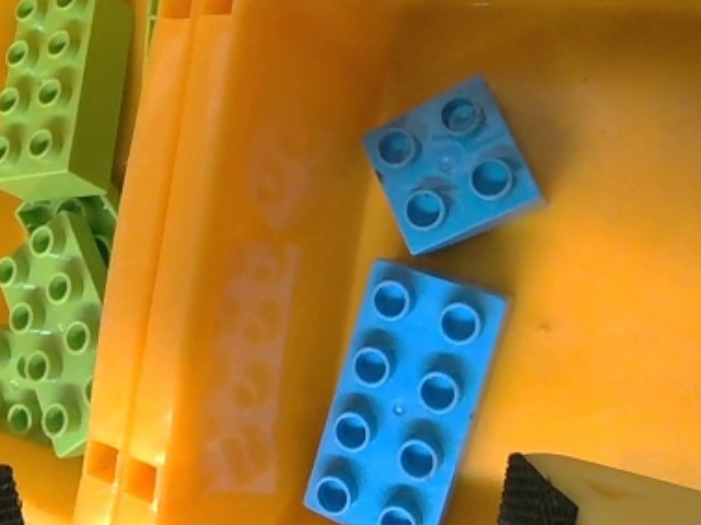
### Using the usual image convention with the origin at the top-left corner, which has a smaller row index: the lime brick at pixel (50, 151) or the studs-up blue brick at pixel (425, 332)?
The lime brick

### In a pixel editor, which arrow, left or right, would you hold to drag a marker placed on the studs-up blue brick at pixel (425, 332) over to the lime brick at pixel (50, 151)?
Left

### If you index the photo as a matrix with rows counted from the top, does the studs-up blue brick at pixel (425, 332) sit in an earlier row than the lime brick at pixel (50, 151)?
No

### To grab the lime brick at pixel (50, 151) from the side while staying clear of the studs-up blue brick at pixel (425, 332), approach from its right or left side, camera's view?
Left

